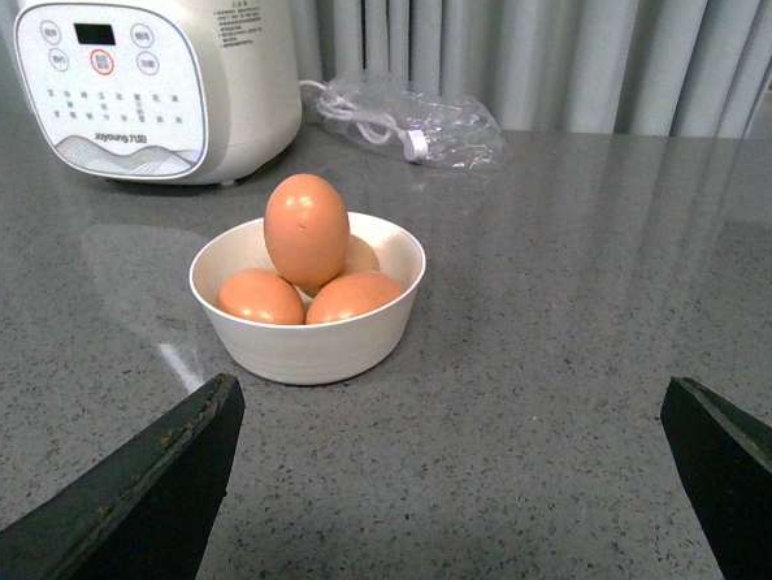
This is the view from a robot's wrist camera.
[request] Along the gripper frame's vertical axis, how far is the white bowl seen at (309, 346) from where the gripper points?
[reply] down by 7.1 cm
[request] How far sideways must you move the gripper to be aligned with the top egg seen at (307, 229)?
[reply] left by 5.3 cm
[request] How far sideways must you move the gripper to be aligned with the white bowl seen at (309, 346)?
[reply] left by 4.8 cm
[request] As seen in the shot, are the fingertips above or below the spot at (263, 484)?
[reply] above
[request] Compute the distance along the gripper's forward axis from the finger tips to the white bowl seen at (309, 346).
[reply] ~10.4 cm
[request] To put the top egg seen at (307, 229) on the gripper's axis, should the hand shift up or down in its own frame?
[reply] down
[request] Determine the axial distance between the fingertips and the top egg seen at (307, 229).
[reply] ~14.5 cm
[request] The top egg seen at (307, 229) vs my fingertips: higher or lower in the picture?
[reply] higher
